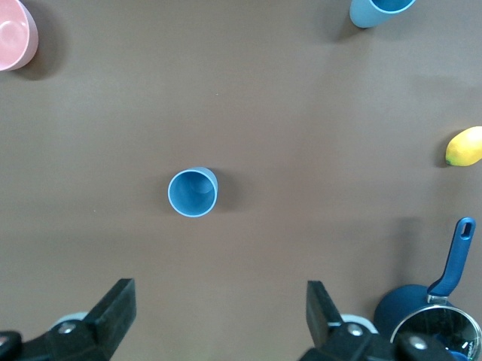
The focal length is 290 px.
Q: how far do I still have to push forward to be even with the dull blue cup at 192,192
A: 39.9 centimetres
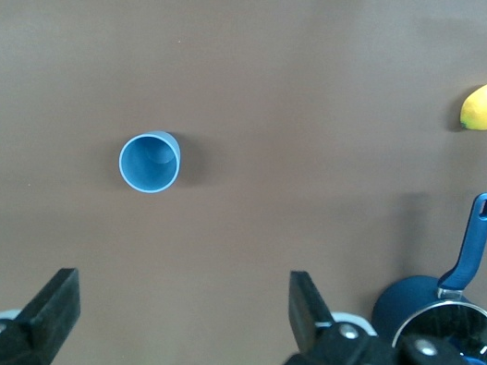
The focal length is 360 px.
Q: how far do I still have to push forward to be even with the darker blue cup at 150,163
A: 40.0 centimetres
